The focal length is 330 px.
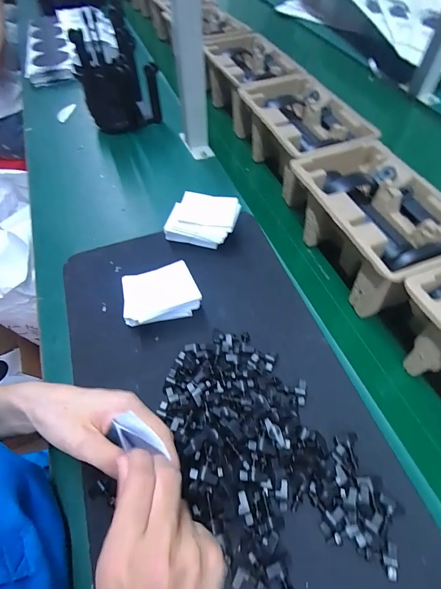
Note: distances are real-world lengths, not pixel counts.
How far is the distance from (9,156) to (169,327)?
97.6 cm

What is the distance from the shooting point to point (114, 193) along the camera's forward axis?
0.57 metres

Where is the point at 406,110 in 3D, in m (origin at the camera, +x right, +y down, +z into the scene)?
(0.475, -0.470, 0.831)

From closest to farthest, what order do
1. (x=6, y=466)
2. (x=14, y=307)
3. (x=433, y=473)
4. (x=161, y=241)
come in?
(x=6, y=466) → (x=433, y=473) → (x=161, y=241) → (x=14, y=307)

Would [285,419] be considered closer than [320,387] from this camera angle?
Yes

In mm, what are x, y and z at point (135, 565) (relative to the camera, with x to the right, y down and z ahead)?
(-42, 132, 159)

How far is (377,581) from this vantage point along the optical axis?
0.907ft

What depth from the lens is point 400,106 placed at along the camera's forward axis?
84.0cm

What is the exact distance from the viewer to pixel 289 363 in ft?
1.26

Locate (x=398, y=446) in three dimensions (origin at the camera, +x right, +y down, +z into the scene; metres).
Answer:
(0.186, 0.159, 0.341)

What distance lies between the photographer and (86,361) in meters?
0.39

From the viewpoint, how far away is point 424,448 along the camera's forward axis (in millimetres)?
367

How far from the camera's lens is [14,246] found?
0.73 meters

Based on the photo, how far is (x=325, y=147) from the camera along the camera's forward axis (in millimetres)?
471

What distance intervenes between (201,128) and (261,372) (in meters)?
0.69

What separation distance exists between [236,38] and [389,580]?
89.8cm

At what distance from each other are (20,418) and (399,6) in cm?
130.7

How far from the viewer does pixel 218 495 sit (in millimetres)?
293

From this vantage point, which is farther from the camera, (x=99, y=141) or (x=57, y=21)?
(x=57, y=21)

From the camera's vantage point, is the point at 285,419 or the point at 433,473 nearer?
the point at 285,419

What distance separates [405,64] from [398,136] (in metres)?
0.17

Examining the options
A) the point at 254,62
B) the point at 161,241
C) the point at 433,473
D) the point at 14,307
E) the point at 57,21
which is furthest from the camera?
the point at 57,21

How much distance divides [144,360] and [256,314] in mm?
153
